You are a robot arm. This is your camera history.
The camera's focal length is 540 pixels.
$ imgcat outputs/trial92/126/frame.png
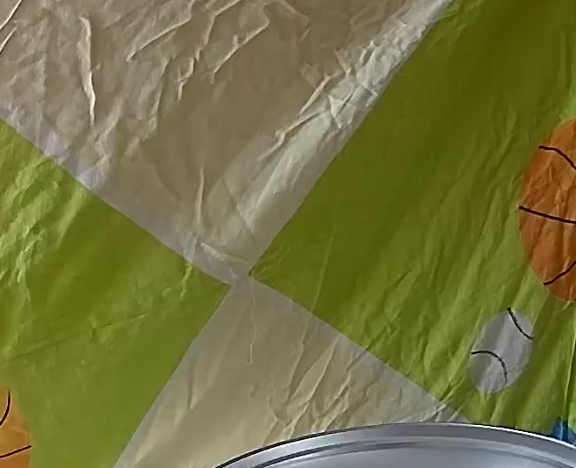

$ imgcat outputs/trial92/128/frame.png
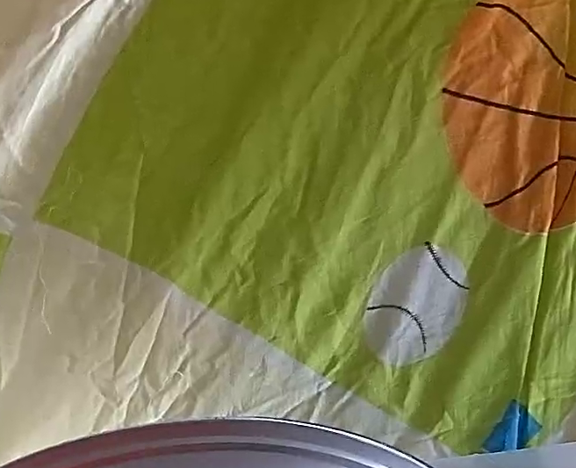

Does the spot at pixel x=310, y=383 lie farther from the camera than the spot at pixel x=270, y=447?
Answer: yes
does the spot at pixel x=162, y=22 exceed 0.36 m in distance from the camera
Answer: no
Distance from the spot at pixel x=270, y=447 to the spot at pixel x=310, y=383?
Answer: approximately 0.062 m
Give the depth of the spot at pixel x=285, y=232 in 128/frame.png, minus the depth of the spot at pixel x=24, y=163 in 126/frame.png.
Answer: -0.061 m
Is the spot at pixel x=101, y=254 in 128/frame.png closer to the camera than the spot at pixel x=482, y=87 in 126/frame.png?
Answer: yes
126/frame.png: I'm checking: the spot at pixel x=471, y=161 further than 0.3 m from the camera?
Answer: yes
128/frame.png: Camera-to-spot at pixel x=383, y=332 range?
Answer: approximately 0.300 m
